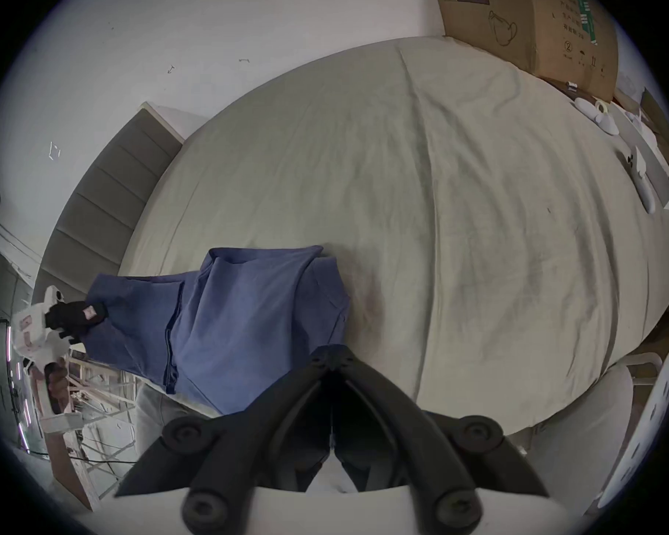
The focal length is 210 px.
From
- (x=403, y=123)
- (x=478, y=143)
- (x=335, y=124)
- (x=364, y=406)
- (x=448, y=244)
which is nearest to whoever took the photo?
(x=364, y=406)

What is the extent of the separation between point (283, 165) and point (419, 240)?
23.4cm

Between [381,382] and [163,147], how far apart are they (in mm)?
1318

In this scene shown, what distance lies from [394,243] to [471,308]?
0.09 meters

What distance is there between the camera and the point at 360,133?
26.0 cm

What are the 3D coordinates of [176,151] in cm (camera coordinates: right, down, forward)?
(-87.4, -63.6, 81.7)

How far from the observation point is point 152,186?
0.69m

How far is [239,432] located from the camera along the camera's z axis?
0.04m

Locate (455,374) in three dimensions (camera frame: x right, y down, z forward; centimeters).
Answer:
(8.9, 7.9, 12.5)

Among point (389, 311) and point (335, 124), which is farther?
point (335, 124)

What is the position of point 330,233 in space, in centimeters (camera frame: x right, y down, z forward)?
(-0.4, -3.4, 21.1)

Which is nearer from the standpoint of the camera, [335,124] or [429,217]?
[429,217]

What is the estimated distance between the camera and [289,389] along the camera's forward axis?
0.213ft

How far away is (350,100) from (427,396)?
1.487 ft

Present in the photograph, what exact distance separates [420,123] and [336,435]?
336mm

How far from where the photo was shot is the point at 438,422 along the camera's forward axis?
0.05 metres

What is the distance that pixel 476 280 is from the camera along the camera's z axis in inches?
5.67

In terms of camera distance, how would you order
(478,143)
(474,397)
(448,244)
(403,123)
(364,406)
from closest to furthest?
(364,406) → (474,397) → (448,244) → (478,143) → (403,123)

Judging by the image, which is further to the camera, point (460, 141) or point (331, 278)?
point (460, 141)

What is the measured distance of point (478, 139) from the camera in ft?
0.62

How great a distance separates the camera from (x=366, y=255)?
18.8 cm

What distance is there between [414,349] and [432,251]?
0.08m

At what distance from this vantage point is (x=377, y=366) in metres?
0.15
